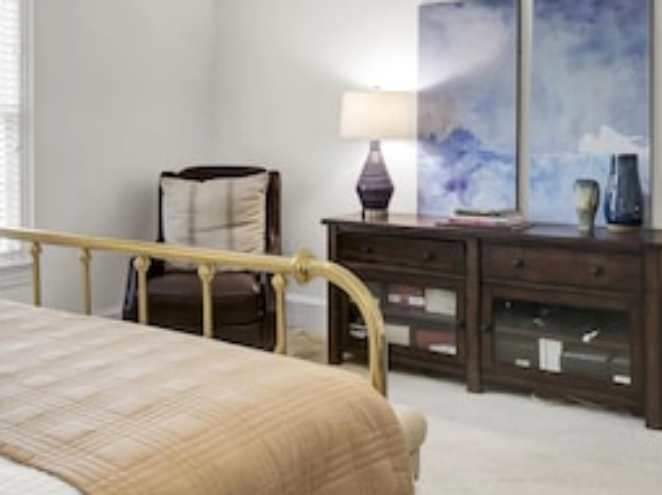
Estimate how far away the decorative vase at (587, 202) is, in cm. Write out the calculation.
Endpoints: (587, 178), (587, 234)
Actual span ≈ 23.2 cm
Span in pixels = 234 − 178 = 56 px
Focal length ≈ 840 px
Distance from the camera = focal length × actual span ÷ span in pixels = 840 × 23.2 ÷ 56 = 348.0 cm
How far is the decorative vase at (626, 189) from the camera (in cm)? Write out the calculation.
Endpoints: (623, 152), (623, 227)
Actual span ≈ 30.8 cm
Span in pixels = 227 − 152 = 75 px
Distance from the camera = focal length × actual span ÷ span in pixels = 840 × 30.8 ÷ 75 = 345.0 cm
